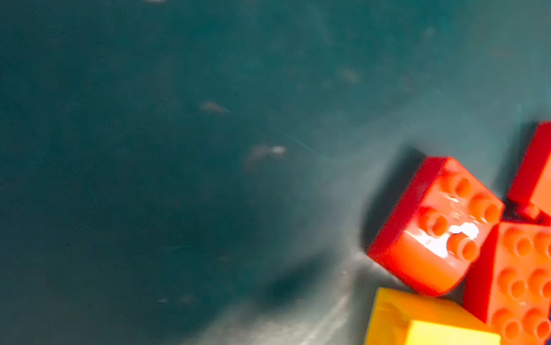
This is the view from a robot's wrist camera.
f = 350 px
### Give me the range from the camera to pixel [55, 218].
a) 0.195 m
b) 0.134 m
b

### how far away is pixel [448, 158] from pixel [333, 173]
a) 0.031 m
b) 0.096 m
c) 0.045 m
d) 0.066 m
c

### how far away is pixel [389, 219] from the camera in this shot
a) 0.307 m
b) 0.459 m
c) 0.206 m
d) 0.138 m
d

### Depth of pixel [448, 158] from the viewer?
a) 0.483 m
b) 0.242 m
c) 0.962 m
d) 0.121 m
d

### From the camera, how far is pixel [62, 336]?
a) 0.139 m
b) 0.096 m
a

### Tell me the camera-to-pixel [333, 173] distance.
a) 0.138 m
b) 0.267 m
a

